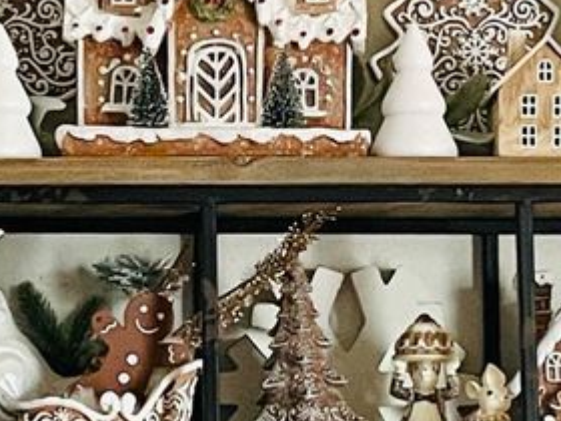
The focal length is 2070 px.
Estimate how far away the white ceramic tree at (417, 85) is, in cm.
150.6
